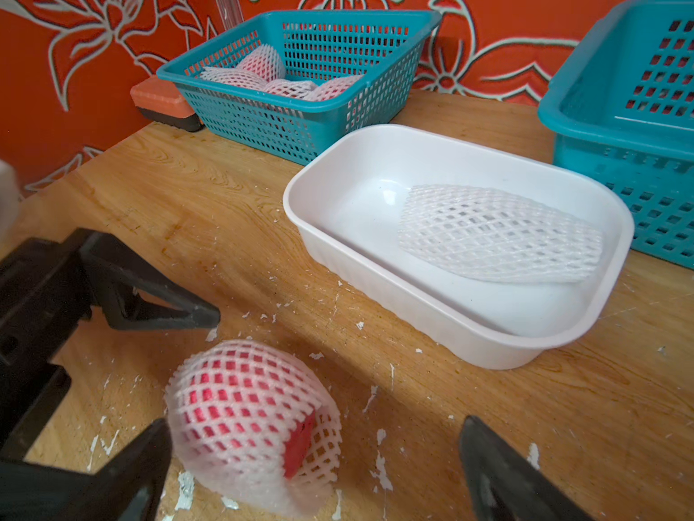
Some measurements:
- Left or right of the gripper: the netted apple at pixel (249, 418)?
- left
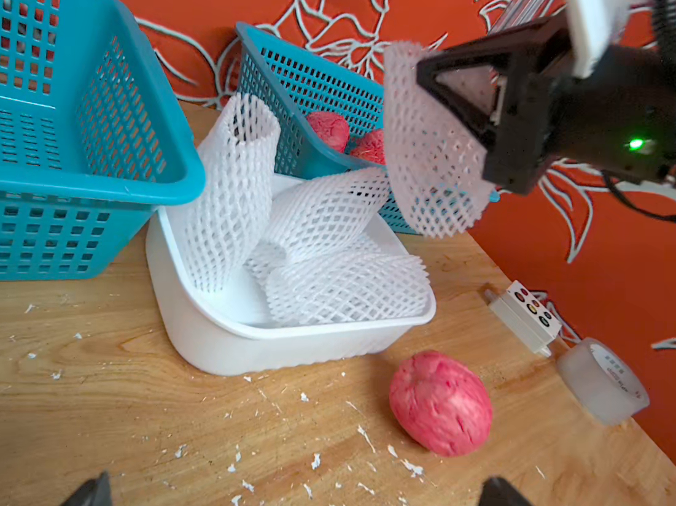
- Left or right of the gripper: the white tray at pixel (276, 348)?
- left
